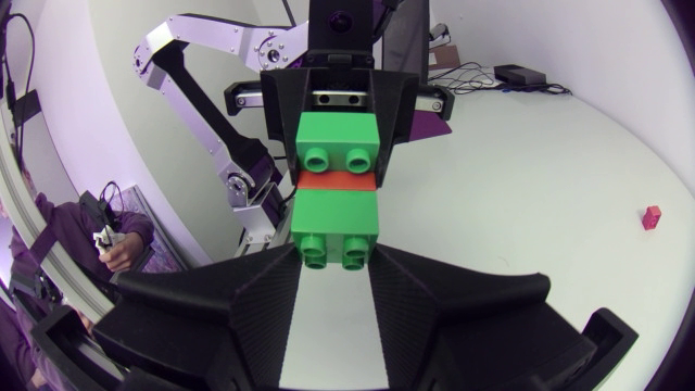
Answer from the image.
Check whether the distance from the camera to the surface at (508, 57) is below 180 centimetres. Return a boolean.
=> True
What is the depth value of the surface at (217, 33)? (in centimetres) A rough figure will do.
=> About 23 centimetres.
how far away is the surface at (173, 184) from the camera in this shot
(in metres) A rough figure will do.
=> About 1.12 metres.
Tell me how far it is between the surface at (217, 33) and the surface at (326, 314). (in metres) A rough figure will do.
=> About 0.37 metres.
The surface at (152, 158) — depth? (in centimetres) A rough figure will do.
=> About 100 centimetres.
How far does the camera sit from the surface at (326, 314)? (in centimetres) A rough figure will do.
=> About 27 centimetres.
